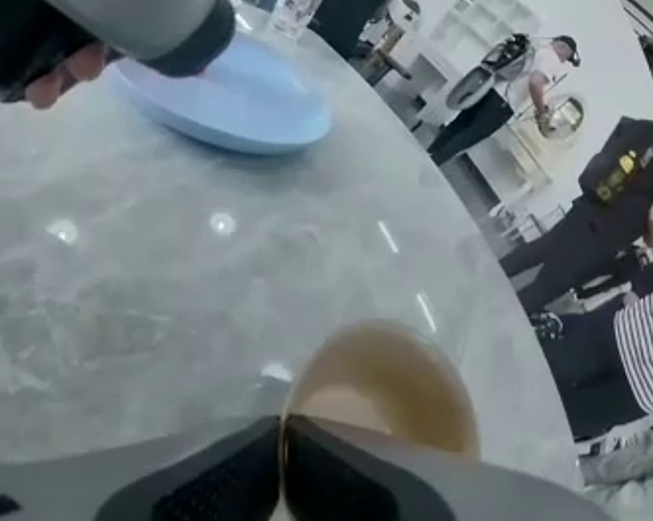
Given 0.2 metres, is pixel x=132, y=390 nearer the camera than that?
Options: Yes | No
Yes
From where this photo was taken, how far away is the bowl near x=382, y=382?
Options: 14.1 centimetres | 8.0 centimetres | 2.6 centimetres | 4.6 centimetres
14.1 centimetres
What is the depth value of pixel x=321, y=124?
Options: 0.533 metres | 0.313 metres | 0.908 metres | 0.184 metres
0.313 metres
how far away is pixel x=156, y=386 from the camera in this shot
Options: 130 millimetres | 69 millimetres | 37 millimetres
130 millimetres
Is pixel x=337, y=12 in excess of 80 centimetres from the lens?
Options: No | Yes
Yes
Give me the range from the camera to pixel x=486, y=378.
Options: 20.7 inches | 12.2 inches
12.2 inches
